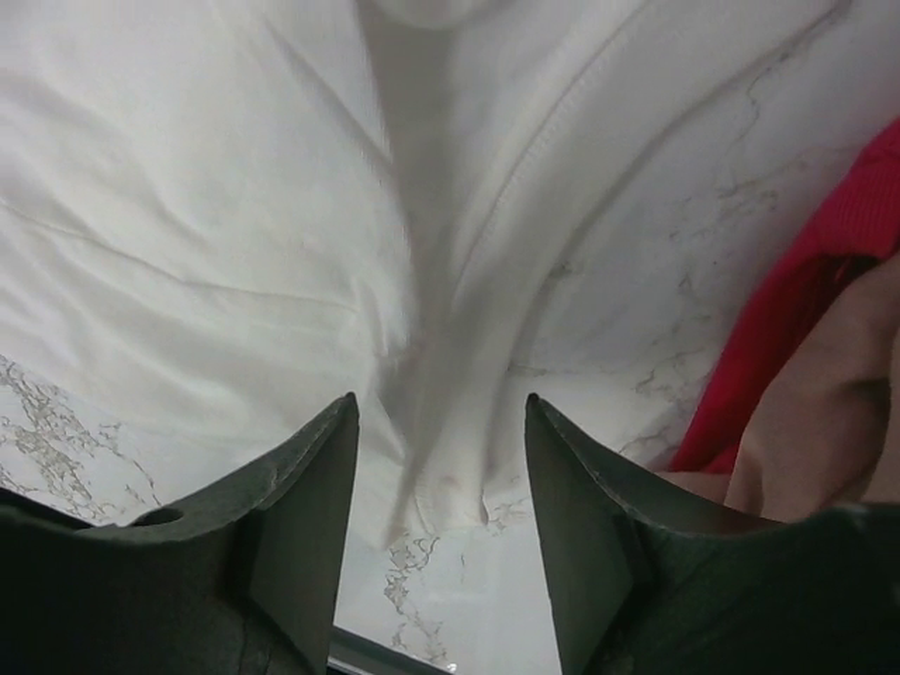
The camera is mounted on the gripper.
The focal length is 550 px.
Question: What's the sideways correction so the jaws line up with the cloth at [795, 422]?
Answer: 7.6 cm right

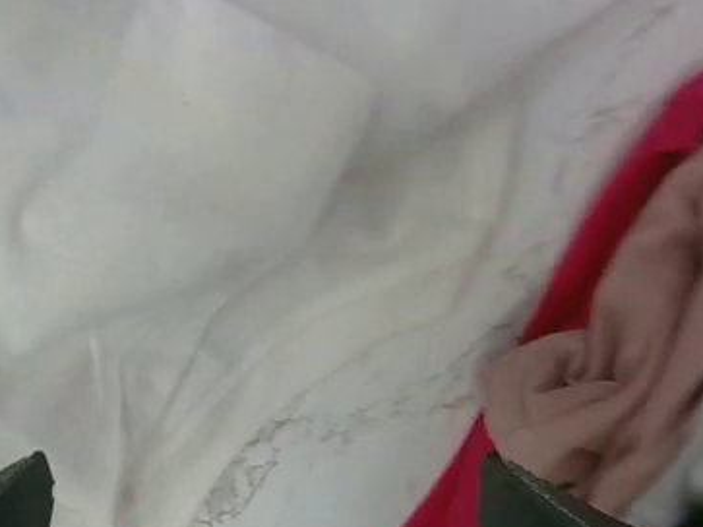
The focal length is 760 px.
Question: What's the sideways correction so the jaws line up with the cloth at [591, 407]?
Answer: 10.3 cm right

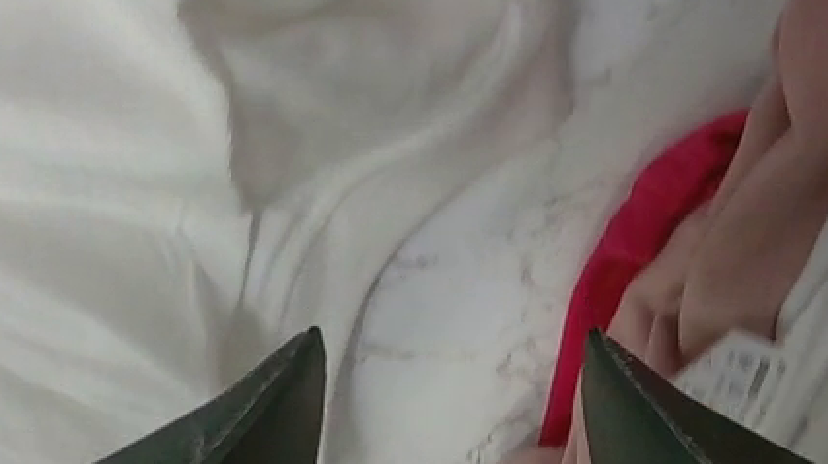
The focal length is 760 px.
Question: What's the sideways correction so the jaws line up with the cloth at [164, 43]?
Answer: 7.1 cm left

